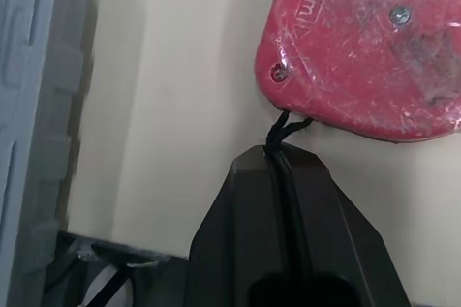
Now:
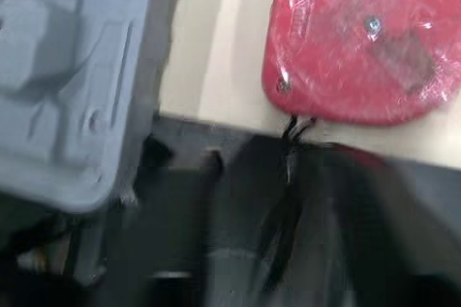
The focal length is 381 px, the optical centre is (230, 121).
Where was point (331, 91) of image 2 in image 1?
moved
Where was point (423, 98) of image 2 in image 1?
moved
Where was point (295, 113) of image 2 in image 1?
moved
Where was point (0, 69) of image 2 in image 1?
out of view
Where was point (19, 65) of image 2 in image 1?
out of view
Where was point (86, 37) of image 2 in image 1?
out of view
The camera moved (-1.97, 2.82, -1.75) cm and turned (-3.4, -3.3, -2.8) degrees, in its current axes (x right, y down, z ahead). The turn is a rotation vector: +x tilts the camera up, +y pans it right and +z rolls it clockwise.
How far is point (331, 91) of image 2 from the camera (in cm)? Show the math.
In image 1: it moved, so can't triangulate
Depth ≈ 11.4 cm
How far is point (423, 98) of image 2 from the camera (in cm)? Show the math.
In image 1: it moved, so can't triangulate
Depth ≈ 10.6 cm
